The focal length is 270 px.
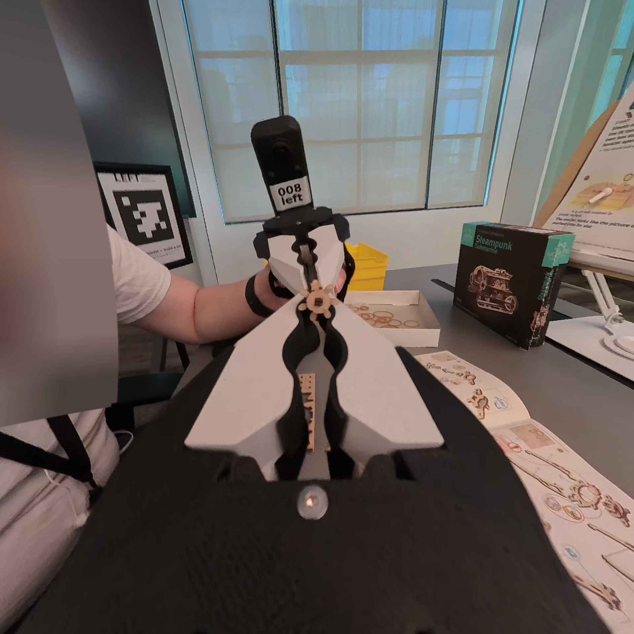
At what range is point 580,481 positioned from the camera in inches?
9.00

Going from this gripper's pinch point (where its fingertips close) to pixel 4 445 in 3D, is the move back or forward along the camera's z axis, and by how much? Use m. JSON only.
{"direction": "forward", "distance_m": 0.079}

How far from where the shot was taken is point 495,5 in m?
2.432

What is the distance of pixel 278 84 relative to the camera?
2.453 m

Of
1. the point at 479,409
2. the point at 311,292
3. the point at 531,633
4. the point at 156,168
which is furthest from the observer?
the point at 156,168

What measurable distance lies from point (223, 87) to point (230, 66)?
171 mm

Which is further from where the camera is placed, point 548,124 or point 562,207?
point 548,124

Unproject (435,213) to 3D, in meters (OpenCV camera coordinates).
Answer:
(1.346, -1.184, 3.032)

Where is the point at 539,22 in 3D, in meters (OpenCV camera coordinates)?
(2.061, -2.728, 2.465)

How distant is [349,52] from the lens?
95.86 inches

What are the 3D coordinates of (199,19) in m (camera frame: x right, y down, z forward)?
(-0.973, -2.475, 2.211)

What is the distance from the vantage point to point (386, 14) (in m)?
2.363

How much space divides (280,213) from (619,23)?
4.123 m

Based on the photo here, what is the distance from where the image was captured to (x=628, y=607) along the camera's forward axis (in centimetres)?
16.1

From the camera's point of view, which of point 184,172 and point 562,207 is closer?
point 562,207

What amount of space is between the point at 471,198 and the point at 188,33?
3166 mm

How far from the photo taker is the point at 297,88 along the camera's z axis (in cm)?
248.6

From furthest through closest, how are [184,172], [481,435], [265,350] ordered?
1. [184,172]
2. [265,350]
3. [481,435]

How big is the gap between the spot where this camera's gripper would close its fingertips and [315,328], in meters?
0.326

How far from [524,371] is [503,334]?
0.098 metres

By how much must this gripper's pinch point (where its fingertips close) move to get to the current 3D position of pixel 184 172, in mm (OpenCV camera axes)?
(-644, -689, 1143)

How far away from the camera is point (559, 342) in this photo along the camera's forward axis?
0.420 meters

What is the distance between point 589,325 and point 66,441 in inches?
30.49

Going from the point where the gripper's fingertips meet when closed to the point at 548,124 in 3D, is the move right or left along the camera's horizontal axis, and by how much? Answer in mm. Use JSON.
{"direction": "right", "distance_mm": 2186}

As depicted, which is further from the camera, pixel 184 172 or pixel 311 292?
pixel 184 172

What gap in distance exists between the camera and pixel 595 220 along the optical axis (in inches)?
14.57

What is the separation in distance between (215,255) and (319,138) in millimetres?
1595
